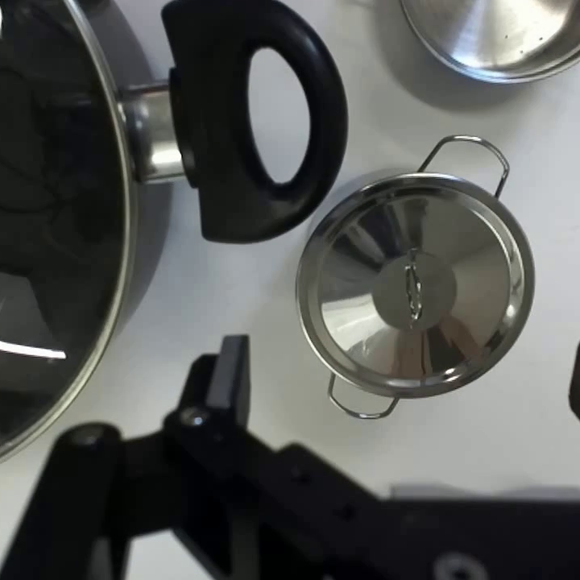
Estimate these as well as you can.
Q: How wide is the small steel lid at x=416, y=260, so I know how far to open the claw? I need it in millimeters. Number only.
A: 99
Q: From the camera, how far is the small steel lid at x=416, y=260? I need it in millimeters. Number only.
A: 248
